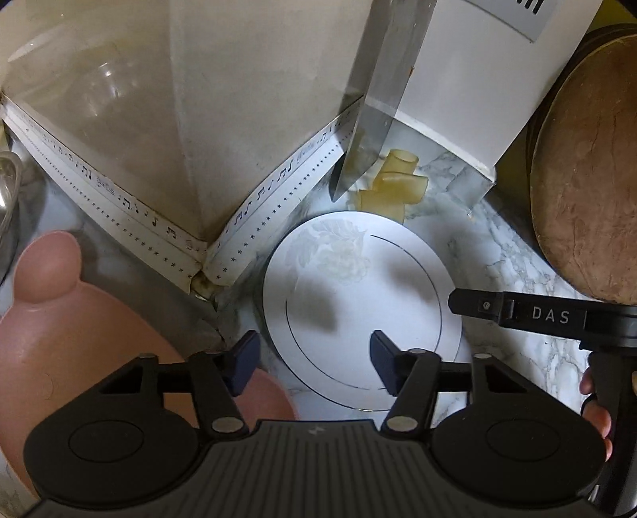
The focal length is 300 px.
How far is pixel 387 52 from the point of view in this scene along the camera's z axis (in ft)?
0.497

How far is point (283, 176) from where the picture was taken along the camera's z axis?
180 millimetres

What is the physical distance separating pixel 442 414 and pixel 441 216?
0.640 ft

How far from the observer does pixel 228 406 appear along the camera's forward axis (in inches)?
2.62

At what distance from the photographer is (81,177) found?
0.158 m

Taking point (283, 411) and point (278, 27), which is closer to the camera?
point (278, 27)

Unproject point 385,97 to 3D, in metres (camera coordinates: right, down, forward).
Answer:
(0.055, -0.133, 0.206)

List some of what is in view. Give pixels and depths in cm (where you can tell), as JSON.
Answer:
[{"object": "pink bear-shaped plate", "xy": [59, 339]}, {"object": "small white plate", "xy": [358, 302], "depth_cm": 22.4}, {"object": "round wooden board", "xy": [589, 179]}, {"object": "cleaver", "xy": [378, 99], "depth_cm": 19.9}]

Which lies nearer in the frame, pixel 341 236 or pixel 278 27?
pixel 278 27

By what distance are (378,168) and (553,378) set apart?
29.8 centimetres

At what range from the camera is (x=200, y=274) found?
14.9 centimetres

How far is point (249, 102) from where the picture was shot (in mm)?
103

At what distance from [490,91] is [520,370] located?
261 millimetres

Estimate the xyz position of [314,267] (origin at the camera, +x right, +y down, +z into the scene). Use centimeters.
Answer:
(-0.1, 0.2, 22.9)

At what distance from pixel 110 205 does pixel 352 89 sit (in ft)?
0.605

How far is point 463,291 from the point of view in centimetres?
17.1

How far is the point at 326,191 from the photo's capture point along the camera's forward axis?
0.261 metres

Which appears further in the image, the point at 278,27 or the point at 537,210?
the point at 537,210
